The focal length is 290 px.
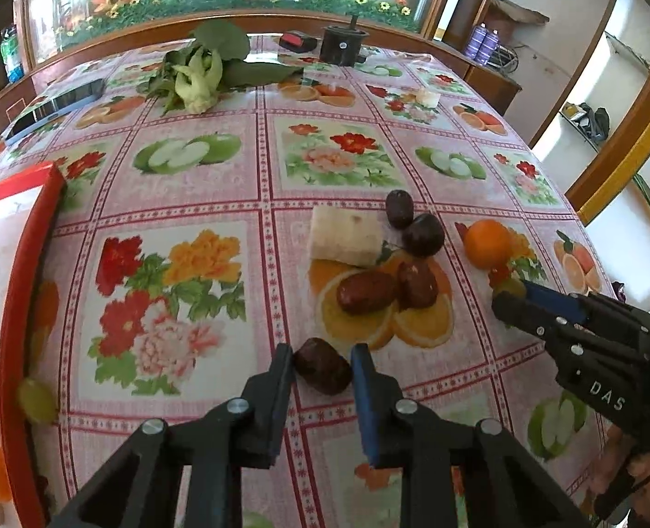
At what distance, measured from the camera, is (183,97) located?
0.203 meters

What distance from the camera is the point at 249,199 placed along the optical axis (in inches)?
6.76

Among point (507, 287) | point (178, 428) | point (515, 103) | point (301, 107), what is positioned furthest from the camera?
point (515, 103)

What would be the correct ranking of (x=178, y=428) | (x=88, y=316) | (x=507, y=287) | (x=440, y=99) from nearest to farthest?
(x=178, y=428) → (x=88, y=316) → (x=507, y=287) → (x=440, y=99)

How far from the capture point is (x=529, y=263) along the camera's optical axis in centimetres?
19.8

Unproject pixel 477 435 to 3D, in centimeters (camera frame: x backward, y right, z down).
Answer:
(-6.0, 4.3, 4.7)

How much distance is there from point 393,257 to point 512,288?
8.1 centimetres

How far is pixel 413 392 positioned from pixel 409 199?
4.69 inches

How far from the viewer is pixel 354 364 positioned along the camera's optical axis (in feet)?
0.351

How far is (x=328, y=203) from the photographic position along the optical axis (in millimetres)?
182

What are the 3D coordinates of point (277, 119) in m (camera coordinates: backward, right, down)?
(-0.229, -0.042, -0.130)

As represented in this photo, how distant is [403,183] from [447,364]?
13.8 centimetres

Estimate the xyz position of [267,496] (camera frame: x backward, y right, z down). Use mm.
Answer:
(-89, -24, 98)

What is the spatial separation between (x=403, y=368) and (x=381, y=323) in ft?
0.088

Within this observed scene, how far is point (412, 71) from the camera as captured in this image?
0.387m

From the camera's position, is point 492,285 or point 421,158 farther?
point 421,158

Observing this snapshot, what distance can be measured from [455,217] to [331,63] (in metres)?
0.321

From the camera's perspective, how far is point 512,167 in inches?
11.01

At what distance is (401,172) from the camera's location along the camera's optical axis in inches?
8.62

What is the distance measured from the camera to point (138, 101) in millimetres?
229

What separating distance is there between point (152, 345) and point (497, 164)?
36.1 cm

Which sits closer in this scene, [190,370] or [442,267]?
[190,370]
